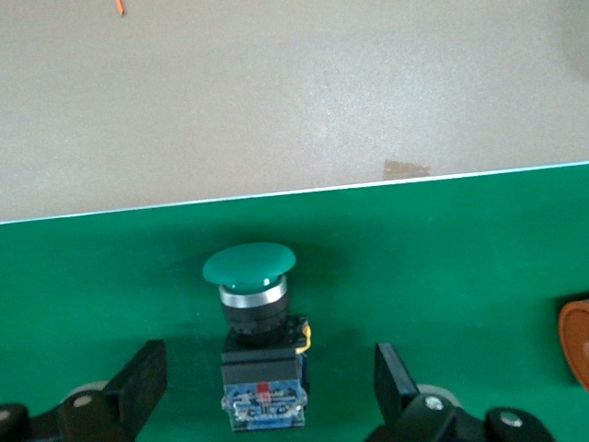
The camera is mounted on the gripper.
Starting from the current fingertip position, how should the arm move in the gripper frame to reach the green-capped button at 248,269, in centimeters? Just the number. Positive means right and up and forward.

-0.9, +4.1, -0.9

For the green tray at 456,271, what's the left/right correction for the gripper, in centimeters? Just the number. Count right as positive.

+8.4

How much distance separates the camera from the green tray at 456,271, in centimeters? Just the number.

16.2

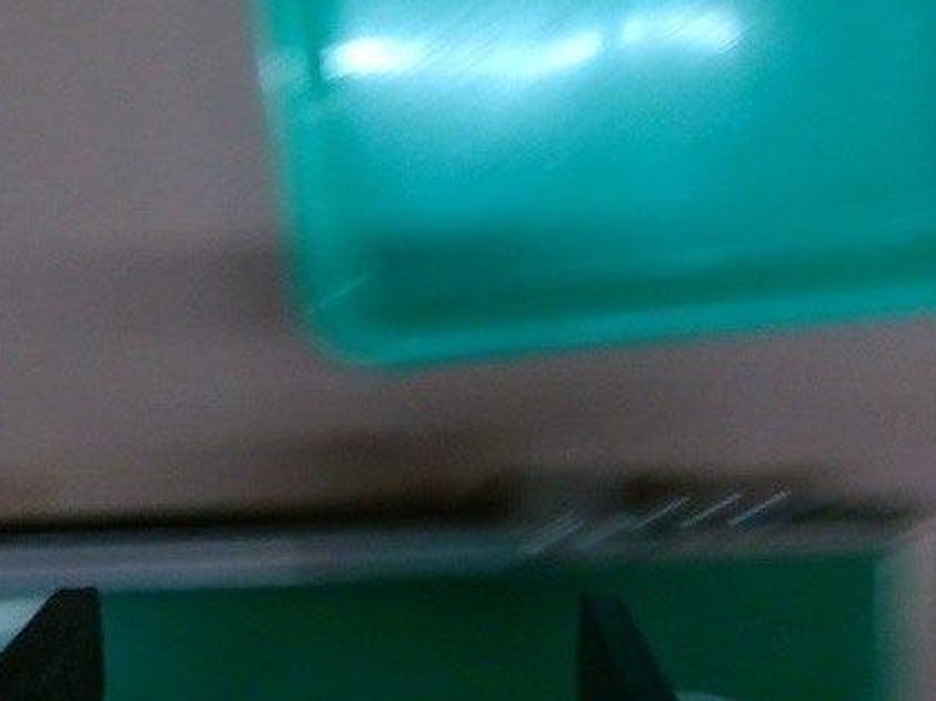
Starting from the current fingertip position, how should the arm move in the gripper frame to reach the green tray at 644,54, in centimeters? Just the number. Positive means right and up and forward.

+9.1, +12.9, +13.5

